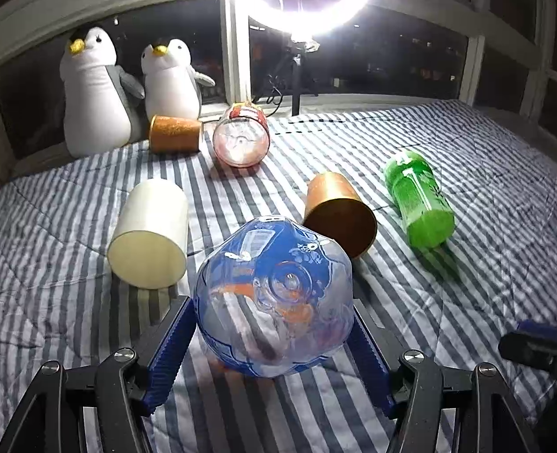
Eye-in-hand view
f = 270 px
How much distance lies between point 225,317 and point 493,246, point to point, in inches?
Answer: 14.3 inches
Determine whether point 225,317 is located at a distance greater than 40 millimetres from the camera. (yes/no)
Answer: yes
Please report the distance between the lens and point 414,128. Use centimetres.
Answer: 55.6 centimetres
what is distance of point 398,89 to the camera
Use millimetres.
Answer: 765 millimetres
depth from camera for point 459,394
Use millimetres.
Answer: 57 millimetres
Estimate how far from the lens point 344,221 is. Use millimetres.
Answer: 251 millimetres
